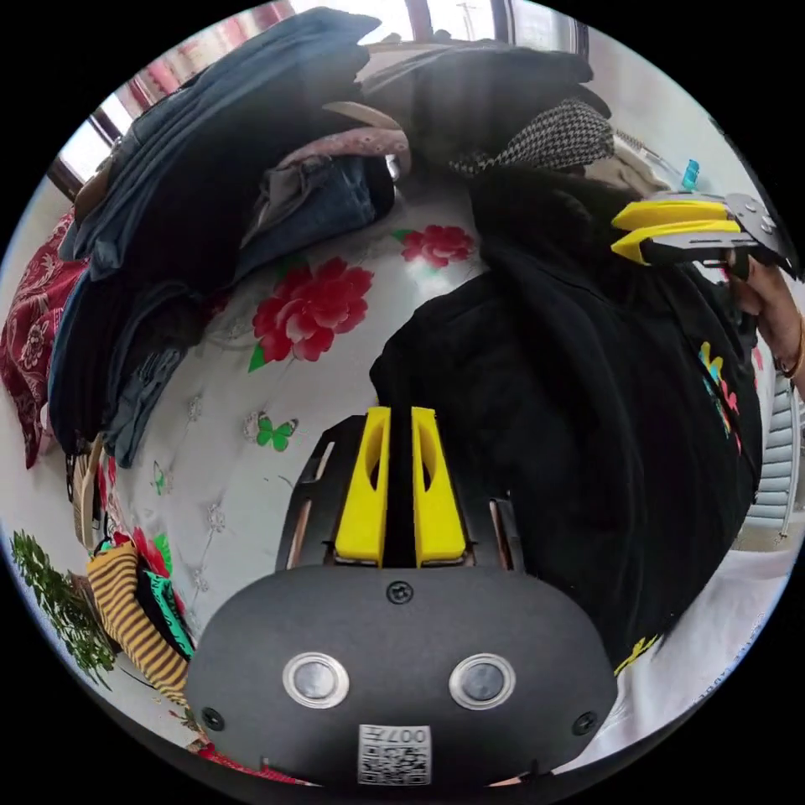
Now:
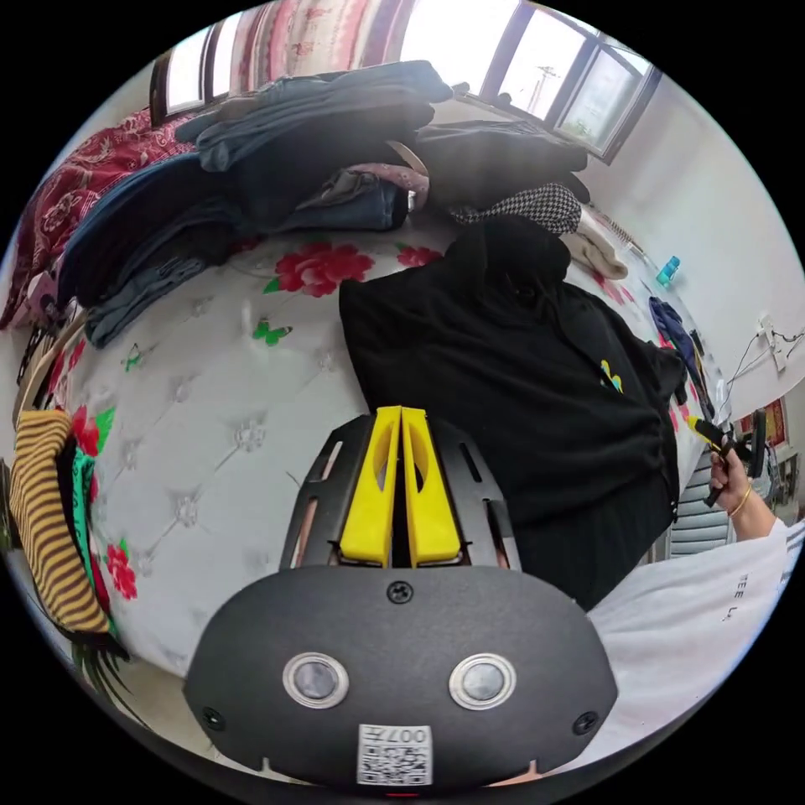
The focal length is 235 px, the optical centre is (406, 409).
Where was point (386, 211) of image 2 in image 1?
[360, 198]
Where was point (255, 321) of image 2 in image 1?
[253, 419]
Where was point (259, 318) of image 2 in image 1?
[256, 412]
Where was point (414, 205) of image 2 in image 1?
[399, 171]
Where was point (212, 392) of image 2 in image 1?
[243, 519]
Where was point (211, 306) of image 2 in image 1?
[204, 405]
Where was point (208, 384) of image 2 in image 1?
[235, 509]
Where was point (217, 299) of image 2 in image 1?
[206, 394]
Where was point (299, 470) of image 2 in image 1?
hidden
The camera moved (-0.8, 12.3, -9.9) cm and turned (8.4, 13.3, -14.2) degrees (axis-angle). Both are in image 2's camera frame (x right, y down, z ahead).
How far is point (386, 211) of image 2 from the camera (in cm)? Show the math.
Match in image 1: (360, 198)
Lens distortion: too large to triangulate
Estimated depth: about 30.6 cm
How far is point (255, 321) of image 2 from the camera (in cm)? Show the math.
Match in image 1: (253, 419)
Lens distortion: too large to triangulate
Estimated depth: about 29.5 cm
